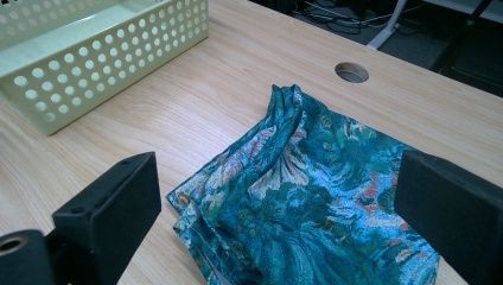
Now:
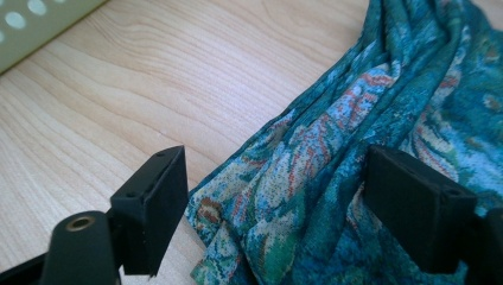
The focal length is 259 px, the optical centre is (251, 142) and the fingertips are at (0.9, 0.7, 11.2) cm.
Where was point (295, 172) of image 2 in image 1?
[224, 173]
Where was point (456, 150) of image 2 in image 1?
[309, 168]
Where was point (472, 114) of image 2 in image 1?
[317, 151]
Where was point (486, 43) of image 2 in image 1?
[325, 118]
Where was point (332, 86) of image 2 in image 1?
[249, 137]
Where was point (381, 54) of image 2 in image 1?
[272, 122]
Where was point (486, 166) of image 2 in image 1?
[323, 176]
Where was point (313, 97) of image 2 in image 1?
[240, 143]
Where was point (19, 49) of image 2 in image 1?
[73, 116]
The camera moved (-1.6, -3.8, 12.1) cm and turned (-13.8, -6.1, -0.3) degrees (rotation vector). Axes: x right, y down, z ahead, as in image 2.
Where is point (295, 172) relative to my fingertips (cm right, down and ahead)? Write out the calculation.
Match in image 1: (224, 173)
Lens distortion: small
With the camera's turn undone = (224, 173) rotated by (13.8, 6.1, 0.3) degrees = (252, 110)
Shift in y = 110 − 172 = -62 px
Pixels from centre = 110 − 142 = -32 px
Depth = (focal length × move down − pixels from centre × move ahead) / shift = (259 × (-3.8) − (-32) × 12.1) / (-62) = (-984.2 − (-387.2)) / (-62) = -597 / (-62) = 9.6 cm
Right of the camera = (x − centre x) × depth / focal length = (295 − 251) × 9.6 / 259 = 1.6 cm
Down from the camera = (y − centre y) × depth / focal length = (172 − 142) × 9.6 / 259 = 1.1 cm
From the fingertips = (right, down, depth) − fingertips = (1.6, 1.1, 9.6) − (0.9, 0.7, 11.2) = (0.7, 0.4, -1.6) cm
Between the fingers? yes
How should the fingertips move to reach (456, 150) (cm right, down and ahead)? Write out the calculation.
Match in image 1: (309, 168)
Lens distortion: small
With the camera's turn undone = (309, 168) rotated by (13.8, 6.1, 0.3) degrees = (339, 105)
Shift in x = 339 − 456 = -117 px
Pixels from centre = 339 − 251 = 88 px
Depth = (focal length × move right − pixels from centre × move ahead) / shift = (259 × (-1.6) − 88 × 12.1) / (-117) = (-414.4 − 1064.8) / (-117) = -1479.2 / (-117) = 12.6 cm
Right of the camera = (x − centre x) × depth / focal length = (456 − 251) × 12.6 / 259 = 10.0 cm
Down from the camera = (y − centre y) × depth / focal length = (150 − 142) × 12.6 / 259 = 0.4 cm
From the fingertips = (right, down, depth) − fingertips = (10.0, 0.4, 12.6) − (0.9, 0.7, 11.2) = (9.1, -0.3, 1.4) cm
Between the fingers? no
